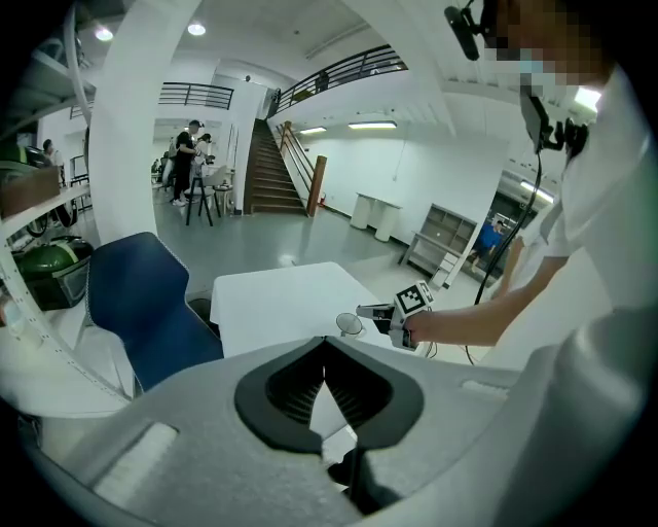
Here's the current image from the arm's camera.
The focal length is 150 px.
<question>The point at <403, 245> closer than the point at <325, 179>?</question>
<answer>yes</answer>
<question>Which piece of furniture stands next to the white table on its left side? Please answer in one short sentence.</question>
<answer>A dark blue chair stands next to the white table.</answer>
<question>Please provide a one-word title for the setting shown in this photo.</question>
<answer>Workshop</answer>
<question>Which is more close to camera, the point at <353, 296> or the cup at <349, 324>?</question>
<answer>cup at <349, 324></answer>
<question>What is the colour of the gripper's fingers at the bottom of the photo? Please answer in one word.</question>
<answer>Black</answer>
